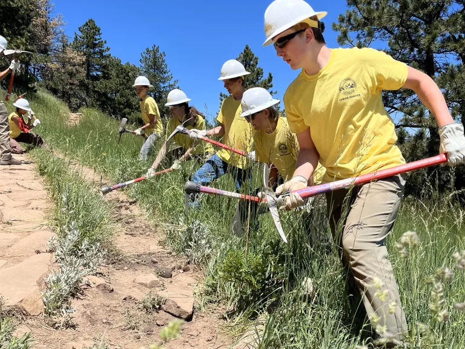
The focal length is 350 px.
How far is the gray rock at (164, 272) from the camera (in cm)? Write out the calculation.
Edges: (155, 270), (172, 273)
True size ~ 13.5 cm
Size in the image = sqrt((172 - 155)**2 + (273 - 270)**2) = 17 px
Distance = focal length * true size / size in the image = 350 * 13.5 / 17 = 277.9 cm
